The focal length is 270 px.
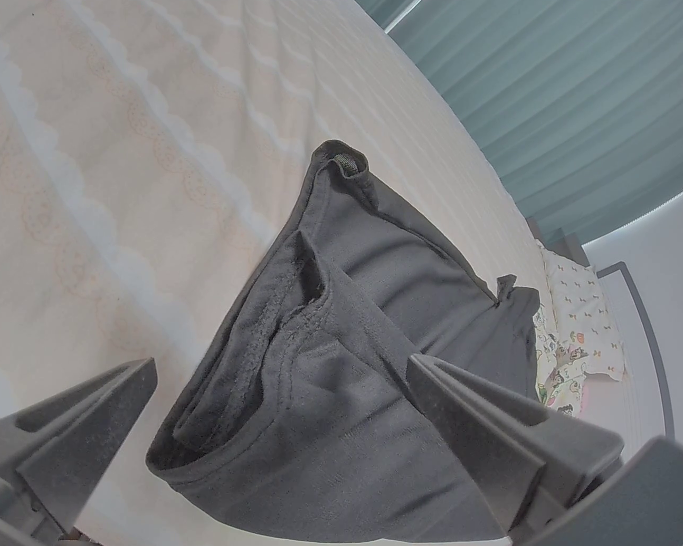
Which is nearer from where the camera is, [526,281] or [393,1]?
[526,281]

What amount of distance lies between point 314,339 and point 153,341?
3.26 inches

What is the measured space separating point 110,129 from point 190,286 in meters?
0.10

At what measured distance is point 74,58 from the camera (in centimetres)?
8.4

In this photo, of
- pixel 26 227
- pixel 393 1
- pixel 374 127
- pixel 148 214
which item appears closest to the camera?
pixel 26 227

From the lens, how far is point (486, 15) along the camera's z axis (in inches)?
37.46

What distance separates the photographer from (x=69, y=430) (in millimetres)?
39

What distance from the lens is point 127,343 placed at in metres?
0.09

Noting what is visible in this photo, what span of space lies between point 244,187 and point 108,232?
3.45 inches

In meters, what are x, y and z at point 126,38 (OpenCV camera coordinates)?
(-0.153, -0.175, 0.115)

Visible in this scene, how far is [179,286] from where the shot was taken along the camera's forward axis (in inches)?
4.57

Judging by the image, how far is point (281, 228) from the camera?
6.81 inches

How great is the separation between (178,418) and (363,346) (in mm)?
112

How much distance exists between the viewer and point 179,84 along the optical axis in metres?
0.14

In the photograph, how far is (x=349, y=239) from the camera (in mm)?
209

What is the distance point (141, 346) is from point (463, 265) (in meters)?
0.37

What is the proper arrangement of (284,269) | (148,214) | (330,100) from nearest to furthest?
(148,214) → (284,269) → (330,100)

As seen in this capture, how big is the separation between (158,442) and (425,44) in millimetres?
1736

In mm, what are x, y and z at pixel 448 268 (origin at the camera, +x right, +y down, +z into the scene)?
(131, -4, 334)

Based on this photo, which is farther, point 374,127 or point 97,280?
point 374,127

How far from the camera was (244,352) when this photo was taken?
121 mm

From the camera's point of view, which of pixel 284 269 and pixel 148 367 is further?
pixel 284 269

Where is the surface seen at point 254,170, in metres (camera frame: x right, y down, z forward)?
(-0.058, -0.070, 0.171)
